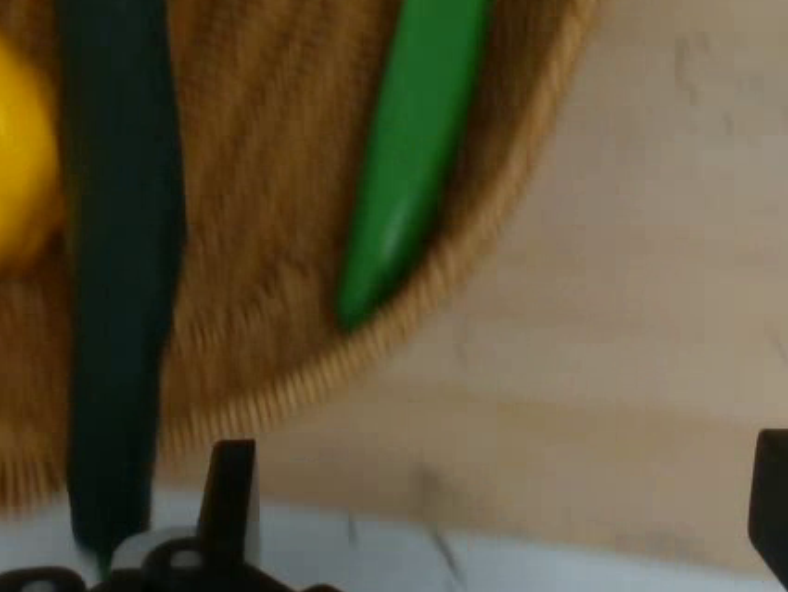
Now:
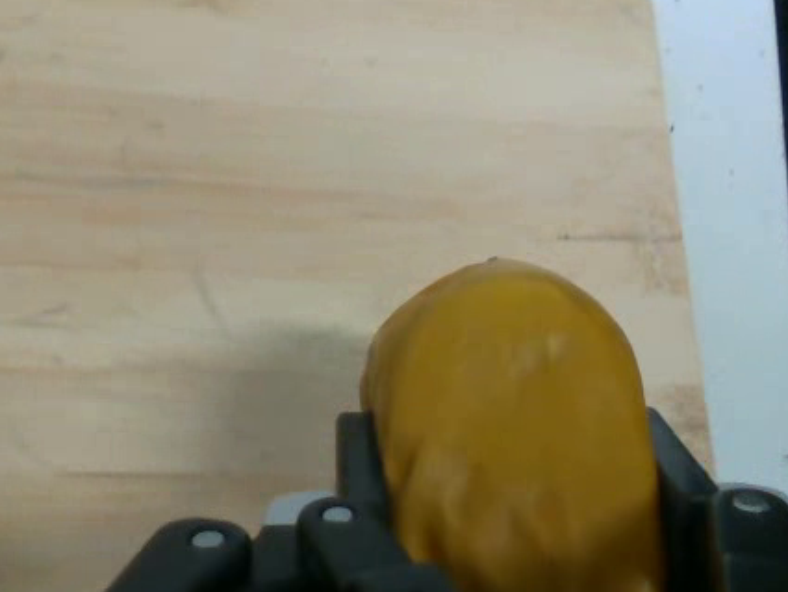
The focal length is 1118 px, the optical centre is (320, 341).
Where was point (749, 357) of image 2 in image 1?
out of view
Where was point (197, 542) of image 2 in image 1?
on the gripper
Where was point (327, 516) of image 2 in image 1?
on the gripper
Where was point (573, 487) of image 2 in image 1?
out of view
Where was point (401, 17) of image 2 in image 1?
out of view
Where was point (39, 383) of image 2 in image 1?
out of view
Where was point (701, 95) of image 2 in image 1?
out of view
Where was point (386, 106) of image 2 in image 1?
out of view
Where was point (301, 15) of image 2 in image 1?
out of view
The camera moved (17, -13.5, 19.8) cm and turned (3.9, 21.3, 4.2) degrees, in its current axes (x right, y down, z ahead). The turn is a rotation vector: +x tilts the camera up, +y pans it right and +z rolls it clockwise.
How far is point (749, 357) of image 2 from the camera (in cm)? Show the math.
In image 1: out of view, so can't triangulate
Estimated depth ≈ 31.1 cm
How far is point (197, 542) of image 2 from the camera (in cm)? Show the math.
In image 1: it moves with the camera, so can't triangulate
Estimated depth ≈ 14.1 cm
